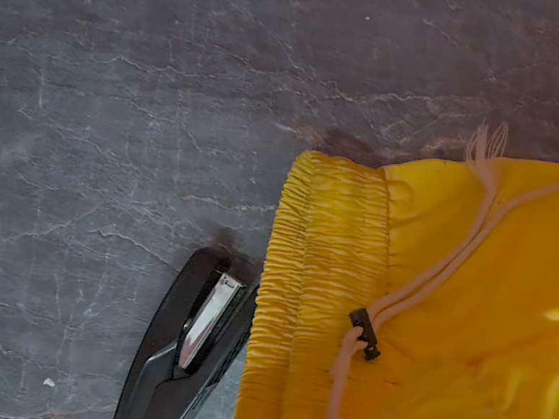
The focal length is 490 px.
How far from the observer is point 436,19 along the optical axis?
13.31 inches

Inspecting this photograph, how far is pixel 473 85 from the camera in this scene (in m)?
0.326

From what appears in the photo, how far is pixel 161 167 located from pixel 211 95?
52mm

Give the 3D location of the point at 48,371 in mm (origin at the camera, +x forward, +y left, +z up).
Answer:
(323, 123, -88)

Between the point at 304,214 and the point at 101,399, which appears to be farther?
the point at 101,399

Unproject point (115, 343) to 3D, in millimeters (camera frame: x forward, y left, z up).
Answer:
(321, 89, -75)

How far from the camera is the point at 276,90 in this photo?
340 millimetres

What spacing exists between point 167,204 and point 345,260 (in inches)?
4.91

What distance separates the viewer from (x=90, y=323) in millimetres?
325

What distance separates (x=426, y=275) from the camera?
9.84 inches

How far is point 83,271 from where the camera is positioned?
33.1cm

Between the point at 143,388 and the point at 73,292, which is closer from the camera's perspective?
the point at 143,388

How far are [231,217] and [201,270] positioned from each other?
43 millimetres

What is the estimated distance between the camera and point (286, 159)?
1.084ft

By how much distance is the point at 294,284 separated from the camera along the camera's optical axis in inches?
9.98

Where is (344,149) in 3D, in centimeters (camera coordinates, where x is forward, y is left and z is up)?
(32.7, -4.4, 3.6)

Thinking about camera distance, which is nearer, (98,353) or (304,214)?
(304,214)

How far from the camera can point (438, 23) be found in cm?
33.7

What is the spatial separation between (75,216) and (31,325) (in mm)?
62

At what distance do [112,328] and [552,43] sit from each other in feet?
1.107

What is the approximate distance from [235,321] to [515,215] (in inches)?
6.88
